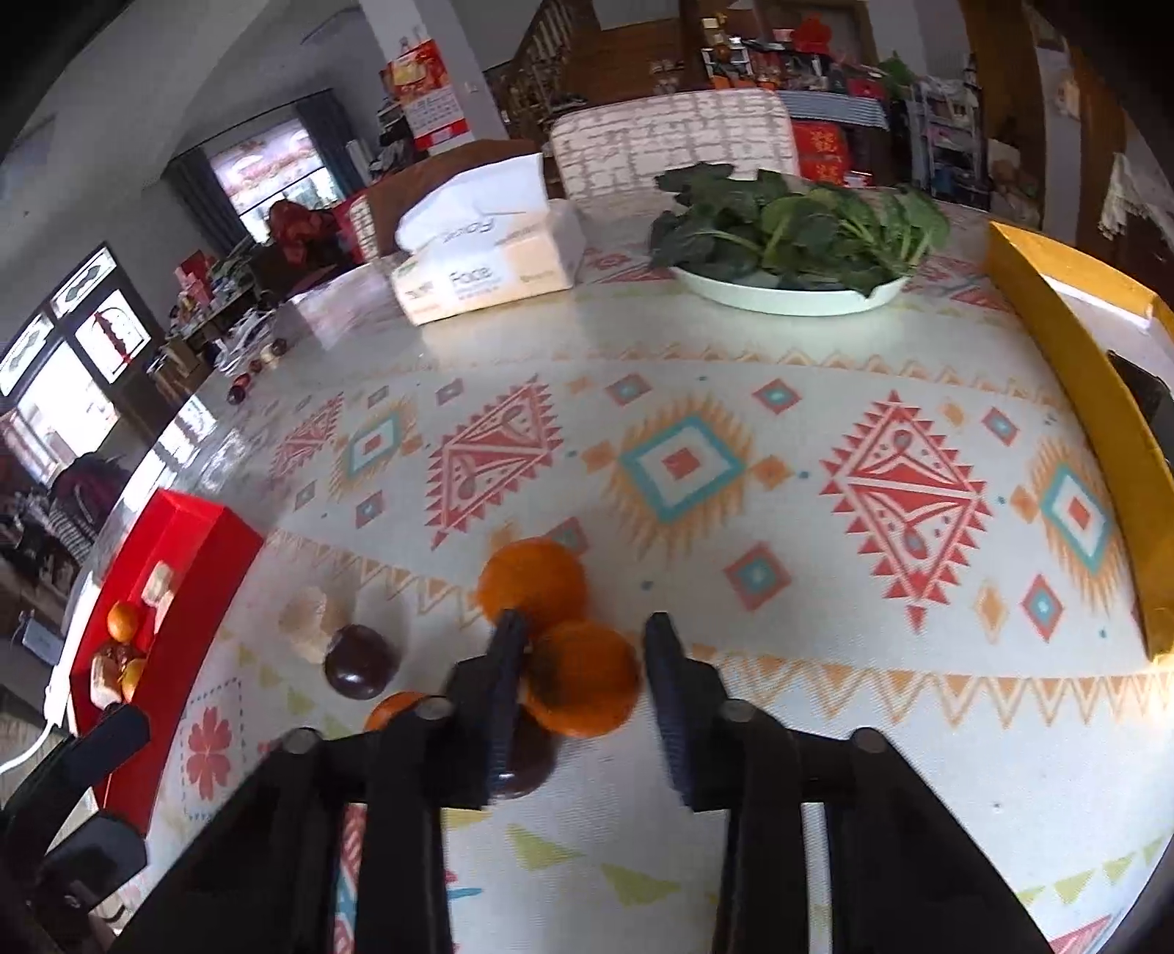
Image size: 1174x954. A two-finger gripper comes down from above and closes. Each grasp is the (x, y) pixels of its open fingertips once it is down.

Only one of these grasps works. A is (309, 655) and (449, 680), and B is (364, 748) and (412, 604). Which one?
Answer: B

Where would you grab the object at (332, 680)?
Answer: [[346, 728], [401, 613]]

